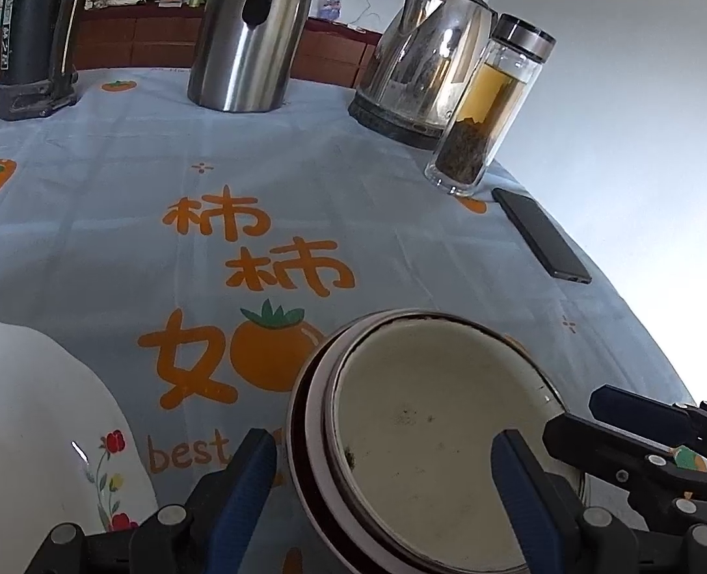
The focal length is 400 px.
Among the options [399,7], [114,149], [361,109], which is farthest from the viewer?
[399,7]

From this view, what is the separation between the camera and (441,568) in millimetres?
90

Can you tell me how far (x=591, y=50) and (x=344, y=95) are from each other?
1633 millimetres

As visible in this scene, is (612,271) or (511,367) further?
(612,271)

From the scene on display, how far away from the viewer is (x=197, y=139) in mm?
366

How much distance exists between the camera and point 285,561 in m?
0.132

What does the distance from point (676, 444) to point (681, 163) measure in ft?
5.129

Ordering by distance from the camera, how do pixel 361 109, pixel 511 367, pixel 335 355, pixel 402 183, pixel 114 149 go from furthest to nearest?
1. pixel 361 109
2. pixel 402 183
3. pixel 114 149
4. pixel 511 367
5. pixel 335 355

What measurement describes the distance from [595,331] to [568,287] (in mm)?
61

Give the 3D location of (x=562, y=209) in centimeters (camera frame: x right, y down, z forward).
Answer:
(97.7, -38.9, 168.7)

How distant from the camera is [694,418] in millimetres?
126

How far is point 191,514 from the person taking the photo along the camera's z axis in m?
0.072

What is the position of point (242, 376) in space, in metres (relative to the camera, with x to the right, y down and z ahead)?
(-0.056, 0.044, 0.192)

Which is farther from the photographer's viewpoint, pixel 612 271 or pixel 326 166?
pixel 612 271

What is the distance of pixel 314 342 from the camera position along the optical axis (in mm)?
222

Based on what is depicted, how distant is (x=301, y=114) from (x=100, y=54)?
182.9 cm

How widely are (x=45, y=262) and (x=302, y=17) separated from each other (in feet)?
1.301

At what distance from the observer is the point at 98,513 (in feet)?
0.326

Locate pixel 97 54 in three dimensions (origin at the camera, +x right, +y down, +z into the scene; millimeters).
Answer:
(-1296, -1203, 1452)

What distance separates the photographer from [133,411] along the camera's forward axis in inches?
6.27

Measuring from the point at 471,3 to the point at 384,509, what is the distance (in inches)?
22.00

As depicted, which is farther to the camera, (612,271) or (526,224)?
(612,271)

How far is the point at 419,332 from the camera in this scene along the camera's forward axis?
0.162 meters
